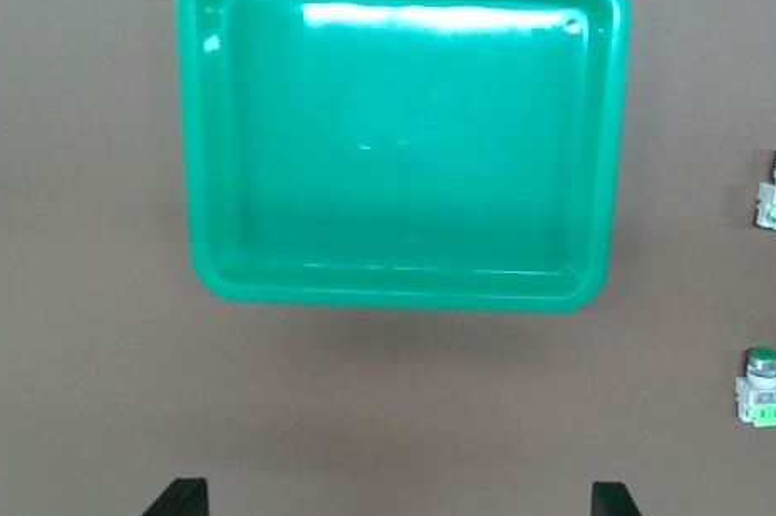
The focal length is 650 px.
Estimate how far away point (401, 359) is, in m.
0.578
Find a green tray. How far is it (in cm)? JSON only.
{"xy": [401, 121], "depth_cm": 52.0}
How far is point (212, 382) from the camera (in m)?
0.586
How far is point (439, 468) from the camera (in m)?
0.608
